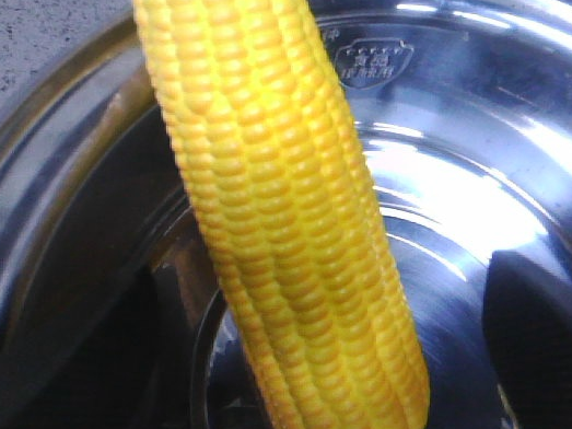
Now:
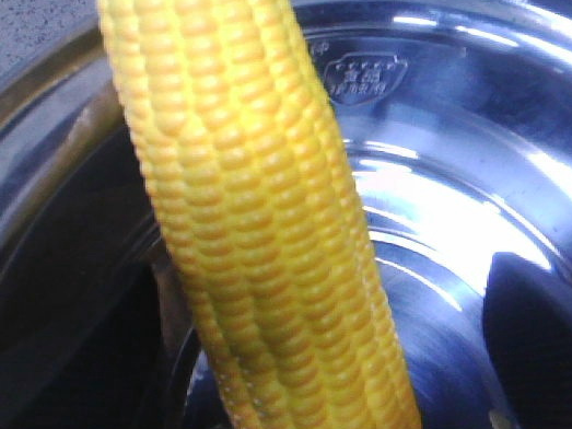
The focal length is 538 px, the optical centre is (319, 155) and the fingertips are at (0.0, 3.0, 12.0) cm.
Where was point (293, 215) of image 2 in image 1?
[309, 183]
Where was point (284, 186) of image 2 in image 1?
[300, 158]
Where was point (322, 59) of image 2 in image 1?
[333, 45]
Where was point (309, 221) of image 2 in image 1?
[323, 190]
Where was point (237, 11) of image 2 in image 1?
[258, 2]
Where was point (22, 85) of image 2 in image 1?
[62, 73]
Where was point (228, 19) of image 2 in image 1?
[249, 9]
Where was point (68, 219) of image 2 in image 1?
[105, 193]
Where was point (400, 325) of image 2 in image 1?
[410, 293]
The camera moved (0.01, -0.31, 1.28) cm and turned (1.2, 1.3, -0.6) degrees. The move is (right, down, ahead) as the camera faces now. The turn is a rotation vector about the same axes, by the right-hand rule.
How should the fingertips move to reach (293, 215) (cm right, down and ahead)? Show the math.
Same point in image 1: (309, 183)
Lens distortion: small
Corrected for the turn = (309, 183) rotated by (-1.2, -1.3, 0.6) degrees = (296, 194)
Shift in y = 194 − 215 = -21 px
Pixels from centre = 194 − 155 = 39 px
Depth = (focal length × move down − pixels from centre × move ahead) ÷ shift = (538 × (-0.31) − 39 × 1.28) ÷ (-21) = (-166.78 − 49.92) ÷ (-21) = -216.7 ÷ (-21) = 10.3 cm
Right of the camera = (x − centre x) × depth ÷ focal length = (293 − 319) × 10.3 ÷ 538 = -0.5 cm
Down from the camera = (y − centre y) × depth ÷ focal length = (215 − 155) × 10.3 ÷ 538 = 1.1 cm
Offset = (right, down, depth) − fingertips = (-0.5, 1.1, 10.3) − (0.0, 3.0, 12.0) = (-0.5, -1.9, -1.7) cm
If I closed now, would that point be between the fingertips? no
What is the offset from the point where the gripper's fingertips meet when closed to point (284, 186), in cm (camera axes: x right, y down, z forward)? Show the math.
Same point in image 1: (300, 158)
Lens distortion: small
Corrected for the turn = (300, 158) rotated by (-1.2, -1.3, 0.6) degrees = (288, 169)
Shift in y = 169 − 186 = -17 px
Pixels from centre = 169 − 155 = 14 px
Depth = (focal length × move down − pixels from centre × move ahead) ÷ shift = (538 × (-0.31) − 14 × 1.28) ÷ (-17) = (-166.78 − 17.92) ÷ (-17) = -184.7 ÷ (-17) = 10.9 cm
Right of the camera = (x − centre x) × depth ÷ focal length = (284 − 319) × 10.9 ÷ 538 = -0.7 cm
Down from the camera = (y − centre y) × depth ÷ focal length = (186 − 155) × 10.9 ÷ 538 = 0.6 cm
Offset = (right, down, depth) − fingertips = (-0.7, 0.6, 10.9) − (0.0, 3.0, 12.0) = (-0.7, -2.4, -1.1) cm
If I closed now, would that point be between the fingertips? no
